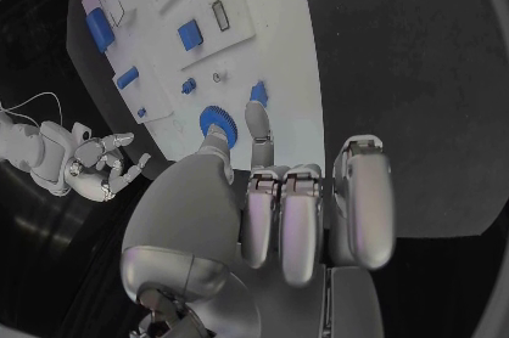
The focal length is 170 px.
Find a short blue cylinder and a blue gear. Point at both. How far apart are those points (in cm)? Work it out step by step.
Short blue cylinder: at (128, 77), depth ≈ 21.8 cm
Blue gear: at (211, 116), depth ≈ 21.9 cm
Difference across the image ≈ 14.9 cm
Depth difference = 21.9 − 21.8 = 0.1 cm
Straight-line distance = √(difference across the image² + depth difference²) = √(14.9² + 0.1²) = 14.9 cm
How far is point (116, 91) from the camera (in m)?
0.346
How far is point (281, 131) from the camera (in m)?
0.198
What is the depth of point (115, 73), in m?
0.302
